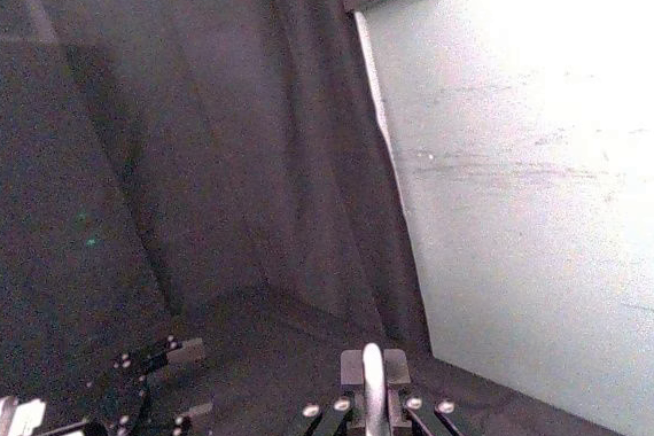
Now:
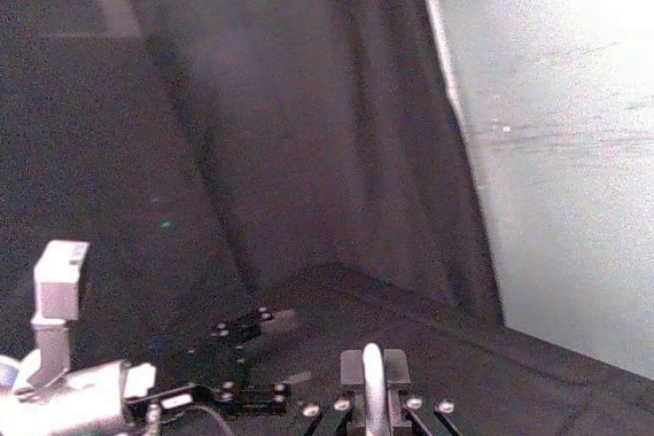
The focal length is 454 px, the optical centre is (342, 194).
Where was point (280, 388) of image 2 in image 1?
[179, 421]
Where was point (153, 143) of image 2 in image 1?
[69, 158]
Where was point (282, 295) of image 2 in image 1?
[203, 320]
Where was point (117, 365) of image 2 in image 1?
[0, 403]
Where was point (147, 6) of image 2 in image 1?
[69, 15]
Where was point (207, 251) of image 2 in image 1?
[125, 272]
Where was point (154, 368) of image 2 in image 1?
[43, 405]
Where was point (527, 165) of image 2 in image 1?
[449, 192]
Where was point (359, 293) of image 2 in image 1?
[283, 316]
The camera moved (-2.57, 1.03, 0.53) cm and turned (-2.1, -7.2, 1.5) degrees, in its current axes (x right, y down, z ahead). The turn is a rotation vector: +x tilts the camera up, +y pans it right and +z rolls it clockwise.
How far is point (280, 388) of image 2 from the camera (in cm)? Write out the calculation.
Same point in image 1: (179, 421)
Lens distortion: small
Corrected for the turn = (179, 421) rotated by (2.1, 7.2, -1.5) degrees = (249, 396)
Disparity in x = 249 - 280 = -31 px
Pixels from centre = 249 - 342 = -93 px
Depth = (focal length * move right - pixels from centre * move ahead) / disparity = (454 * (-2.57) - (-93) * 0.53) / (-31) = (-1166.78 - (-49.29)) / (-31) = -1117.49 / (-31) = 36.0 cm
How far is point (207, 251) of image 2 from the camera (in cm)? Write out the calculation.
Same point in image 1: (125, 272)
Lens distortion: small
Corrected for the turn = (125, 272) rotated by (2.1, 7.2, -1.5) degrees = (194, 256)
Disparity in x = 194 - 207 = -13 px
Pixels from centre = 194 - 342 = -148 px
Depth = (focal length * move right - pixels from centre * move ahead) / disparity = (454 * (-2.57) - (-148) * 0.53) / (-13) = (-1166.78 - (-78.44)) / (-13) = -1088.34 / (-13) = 83.7 cm
